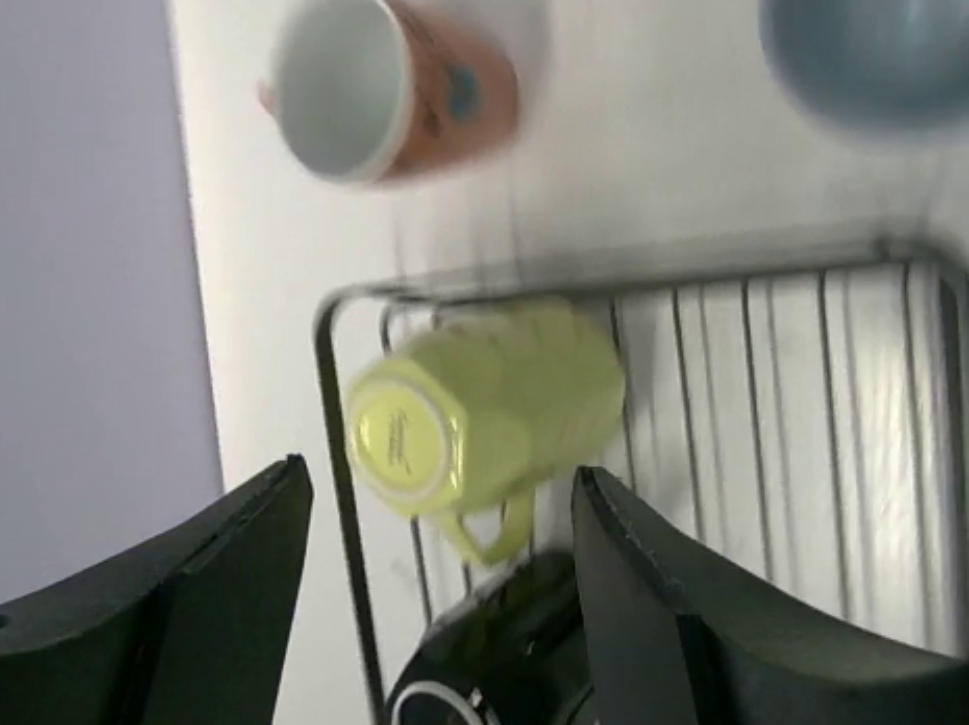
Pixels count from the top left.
The cup at (428, 84): how far in front of the fingers, along the direction the hand points? Measure in centimeters. No need to be exact. Digits only.

22

Should the end effector go left or right so it's aligned with the cup at (428, 84)?

left

